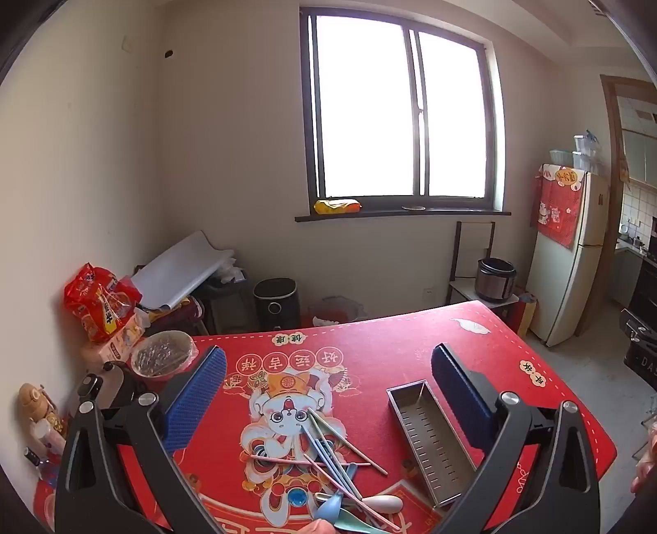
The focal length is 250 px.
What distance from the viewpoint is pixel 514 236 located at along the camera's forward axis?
158.5cm

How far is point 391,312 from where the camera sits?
1.653m

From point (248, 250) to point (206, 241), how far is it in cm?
24.8

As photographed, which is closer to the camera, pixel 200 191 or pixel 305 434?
pixel 305 434

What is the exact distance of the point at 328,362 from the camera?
2.065ft

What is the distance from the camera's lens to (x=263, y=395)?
52.7 centimetres

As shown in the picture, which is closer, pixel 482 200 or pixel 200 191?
pixel 200 191

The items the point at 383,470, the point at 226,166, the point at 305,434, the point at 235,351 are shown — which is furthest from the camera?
the point at 226,166

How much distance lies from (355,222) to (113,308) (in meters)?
1.217

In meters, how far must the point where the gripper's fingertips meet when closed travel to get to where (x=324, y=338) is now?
0.613

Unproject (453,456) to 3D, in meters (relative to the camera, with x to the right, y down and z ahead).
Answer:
(0.240, 0.347, 0.342)

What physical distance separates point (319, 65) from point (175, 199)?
1125mm

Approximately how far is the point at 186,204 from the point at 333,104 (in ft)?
3.316

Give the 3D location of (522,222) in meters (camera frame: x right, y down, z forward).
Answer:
(1.559, -0.401, 1.545)

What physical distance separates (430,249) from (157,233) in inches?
63.62

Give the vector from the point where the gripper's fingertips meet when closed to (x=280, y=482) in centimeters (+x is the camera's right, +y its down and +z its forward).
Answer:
(-8.2, 33.7, 20.0)

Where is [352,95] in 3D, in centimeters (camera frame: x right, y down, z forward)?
(15.2, -104.2, 121.4)

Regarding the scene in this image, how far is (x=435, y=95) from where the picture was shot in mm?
1253

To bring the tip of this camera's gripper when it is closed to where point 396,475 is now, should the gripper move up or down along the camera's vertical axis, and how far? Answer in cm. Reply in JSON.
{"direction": "down", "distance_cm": 32.6}

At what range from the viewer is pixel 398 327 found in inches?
29.38

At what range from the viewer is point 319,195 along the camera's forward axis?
141.7cm

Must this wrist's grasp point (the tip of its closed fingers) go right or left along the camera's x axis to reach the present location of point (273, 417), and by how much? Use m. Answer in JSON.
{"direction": "left", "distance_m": 0.114}

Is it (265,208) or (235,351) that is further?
(265,208)

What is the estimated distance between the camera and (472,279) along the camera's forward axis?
1605mm

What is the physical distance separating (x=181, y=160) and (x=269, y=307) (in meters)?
0.939

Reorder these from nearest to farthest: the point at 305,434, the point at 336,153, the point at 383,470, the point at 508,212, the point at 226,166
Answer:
the point at 383,470 < the point at 305,434 < the point at 226,166 < the point at 336,153 < the point at 508,212

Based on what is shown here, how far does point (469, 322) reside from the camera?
28.52 inches
